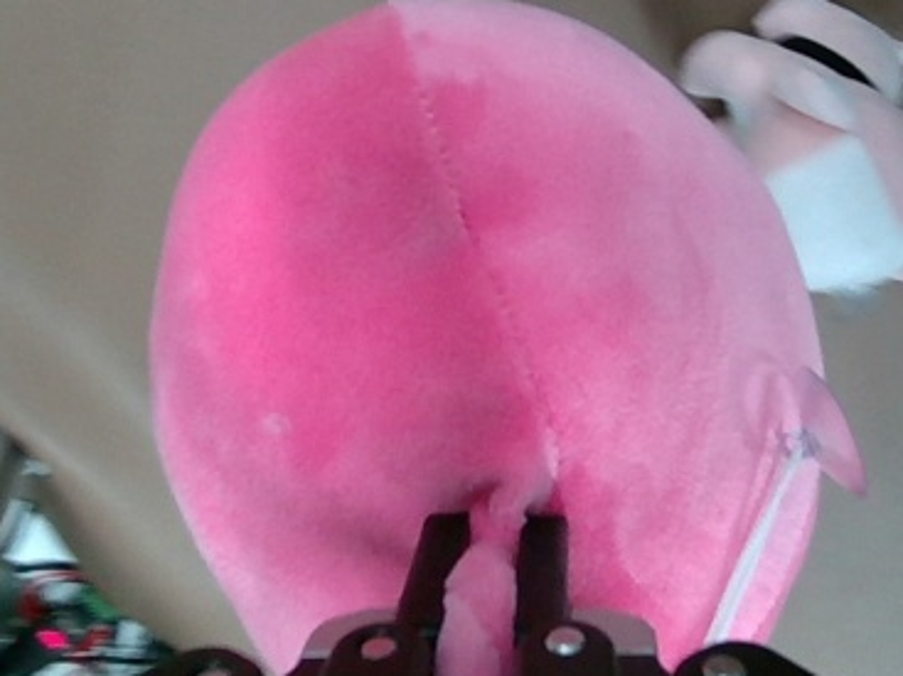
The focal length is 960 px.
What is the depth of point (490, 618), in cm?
13.2
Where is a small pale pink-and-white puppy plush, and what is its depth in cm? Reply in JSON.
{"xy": [810, 87], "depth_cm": 42.6}
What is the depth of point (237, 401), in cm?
17.9
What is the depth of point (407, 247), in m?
0.189
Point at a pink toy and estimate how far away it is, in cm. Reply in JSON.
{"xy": [478, 276], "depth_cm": 18.5}
